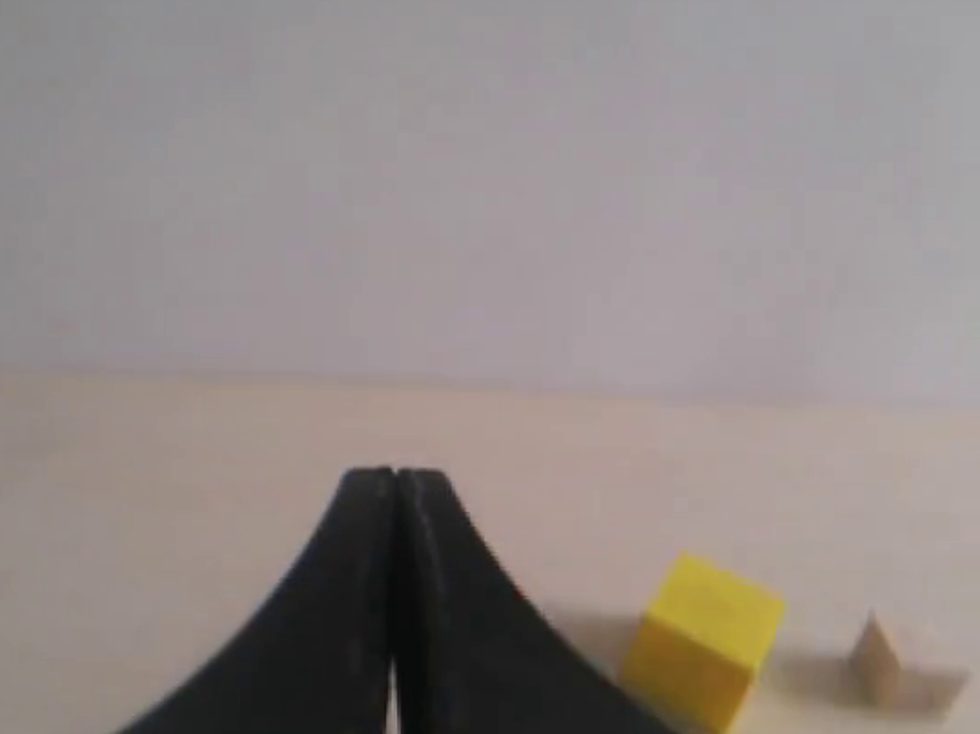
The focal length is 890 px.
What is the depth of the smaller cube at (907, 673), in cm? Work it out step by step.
Actual size ~ 4.5 cm
Opposite edges: (896, 710), (921, 630)
Apparent size = sqrt((921 - 896)**2 + (710 - 630)**2) = 84 px
Distance from the camera = focal length * actual size / apparent size = 890 * 4.5 / 84 = 47.7 cm
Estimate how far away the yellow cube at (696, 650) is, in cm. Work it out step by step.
Actual size ~ 8.0 cm
Opposite edges: (667, 710), (734, 575)
Apparent size = sqrt((734 - 667)**2 + (710 - 575)**2) = 151 px
Distance from the camera = focal length * actual size / apparent size = 890 * 8.0 / 151 = 47.2 cm
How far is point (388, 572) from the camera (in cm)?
9.2
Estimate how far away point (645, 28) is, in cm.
59.2
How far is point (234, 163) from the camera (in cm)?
62.2
